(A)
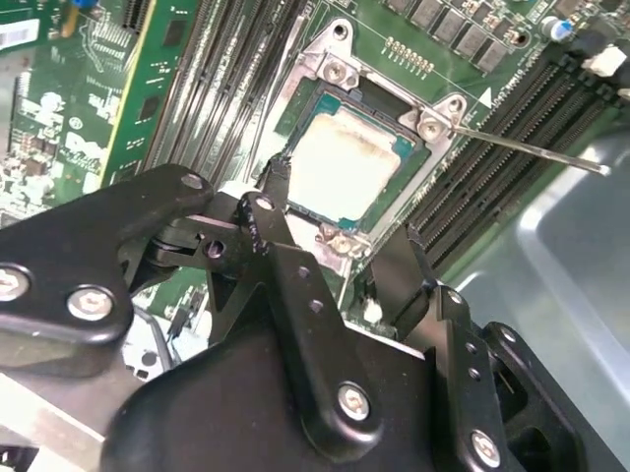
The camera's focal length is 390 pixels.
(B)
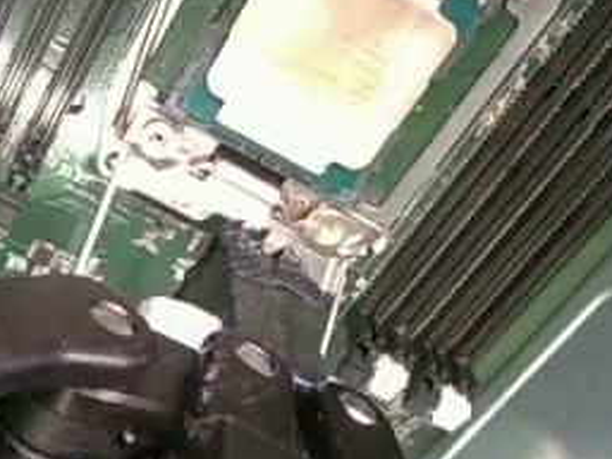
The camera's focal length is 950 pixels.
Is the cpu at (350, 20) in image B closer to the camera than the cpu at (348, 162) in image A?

no

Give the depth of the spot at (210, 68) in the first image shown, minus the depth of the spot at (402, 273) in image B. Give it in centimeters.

-8.9

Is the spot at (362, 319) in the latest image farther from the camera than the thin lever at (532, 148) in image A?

yes

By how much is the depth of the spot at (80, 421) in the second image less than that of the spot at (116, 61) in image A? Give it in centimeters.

5.0

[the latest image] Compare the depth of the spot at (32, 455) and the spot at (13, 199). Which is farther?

spot at (13, 199)

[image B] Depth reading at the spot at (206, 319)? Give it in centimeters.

13.7

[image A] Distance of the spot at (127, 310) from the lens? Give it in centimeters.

6.2

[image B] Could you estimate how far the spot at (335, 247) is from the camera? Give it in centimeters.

23.7

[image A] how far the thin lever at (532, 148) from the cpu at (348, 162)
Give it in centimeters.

7.1

